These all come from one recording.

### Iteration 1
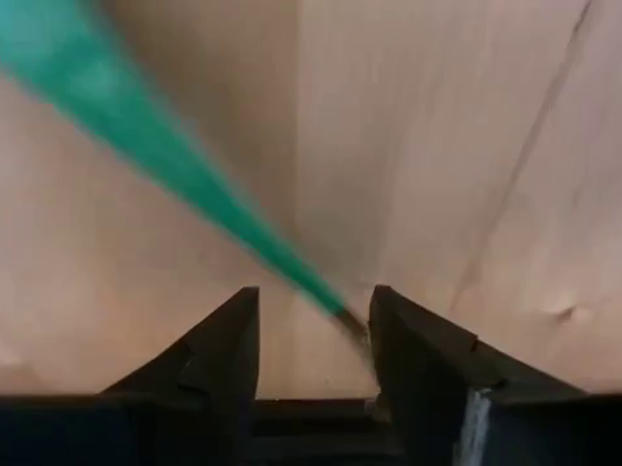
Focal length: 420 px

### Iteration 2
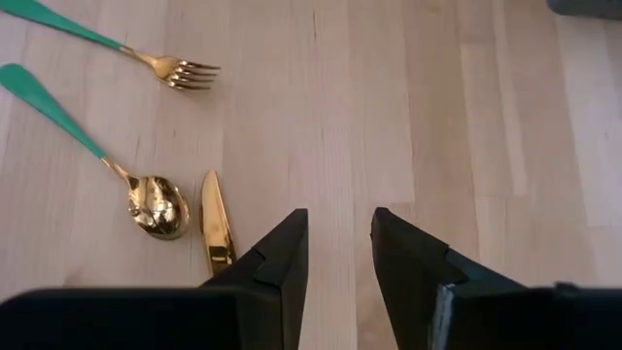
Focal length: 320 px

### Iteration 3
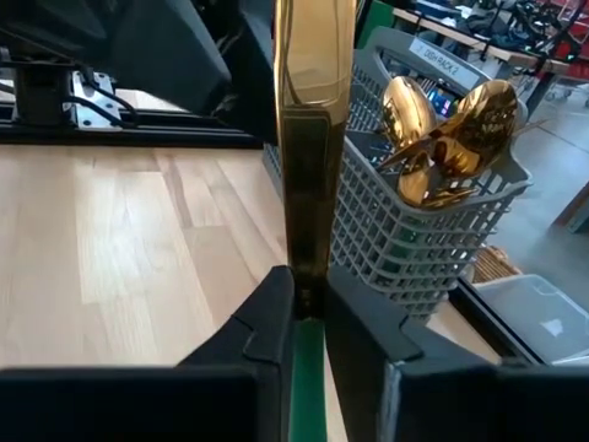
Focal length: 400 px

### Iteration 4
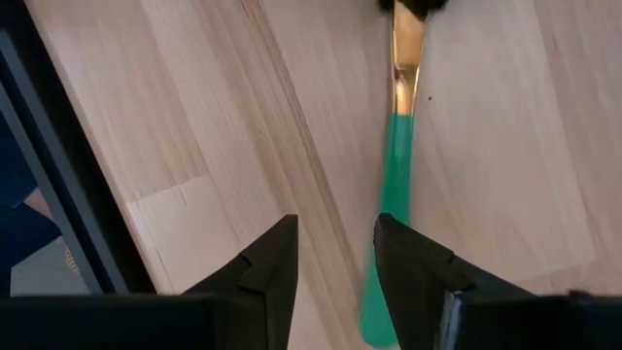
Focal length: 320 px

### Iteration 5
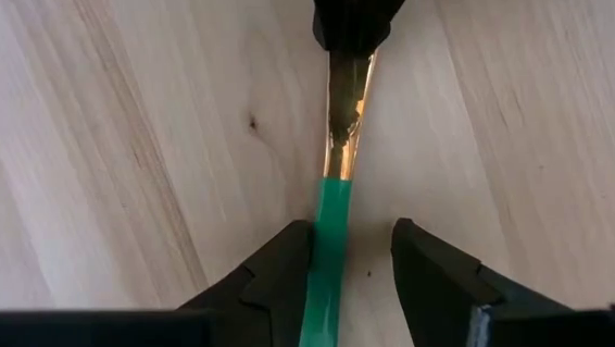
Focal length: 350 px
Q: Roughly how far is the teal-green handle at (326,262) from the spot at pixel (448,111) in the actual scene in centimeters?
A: 6.0 cm
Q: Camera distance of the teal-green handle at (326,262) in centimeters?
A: 10.5 cm
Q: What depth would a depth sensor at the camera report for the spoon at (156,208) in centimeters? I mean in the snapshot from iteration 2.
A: 19.5 cm
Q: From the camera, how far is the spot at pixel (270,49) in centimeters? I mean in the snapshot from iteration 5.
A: 10.8 cm
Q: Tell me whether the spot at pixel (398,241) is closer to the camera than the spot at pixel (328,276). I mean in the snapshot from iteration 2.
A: yes
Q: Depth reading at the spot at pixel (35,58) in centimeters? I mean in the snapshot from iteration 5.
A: 10.9 cm
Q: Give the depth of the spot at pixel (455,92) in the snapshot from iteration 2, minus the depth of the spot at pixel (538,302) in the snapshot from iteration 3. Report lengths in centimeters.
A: -135.3 cm
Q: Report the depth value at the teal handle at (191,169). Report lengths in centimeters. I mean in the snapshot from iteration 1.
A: 7.5 cm
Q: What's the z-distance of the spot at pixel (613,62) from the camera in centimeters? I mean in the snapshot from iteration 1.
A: 7.0 cm
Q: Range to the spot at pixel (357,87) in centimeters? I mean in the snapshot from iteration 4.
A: 12.6 cm
